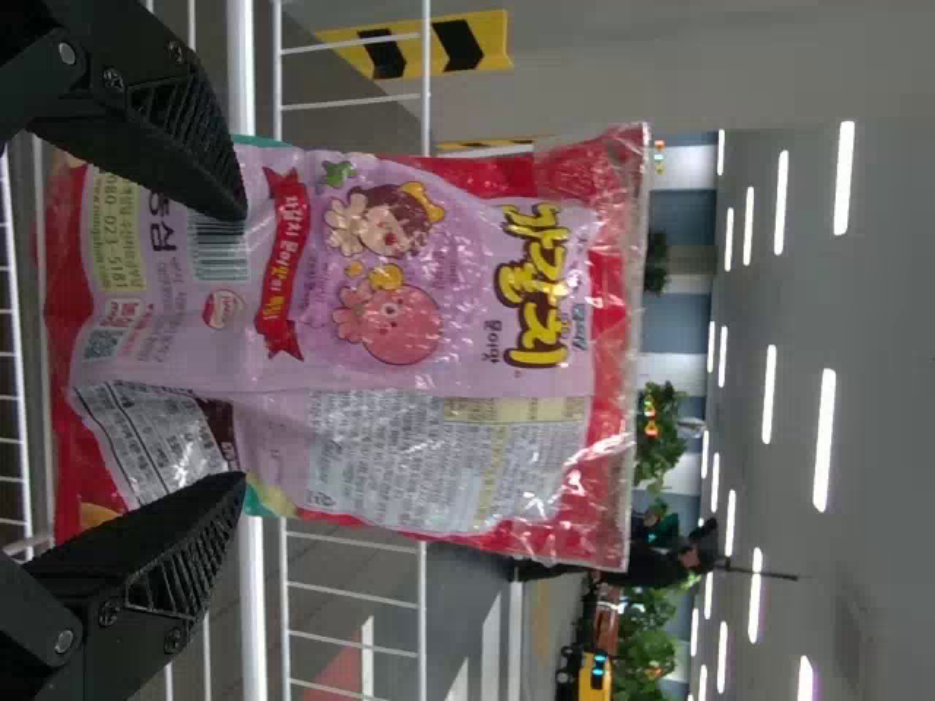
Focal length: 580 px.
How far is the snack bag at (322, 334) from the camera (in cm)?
20.2
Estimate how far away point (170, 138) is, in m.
0.133
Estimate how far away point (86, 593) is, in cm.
10.5
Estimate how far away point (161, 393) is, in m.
0.184
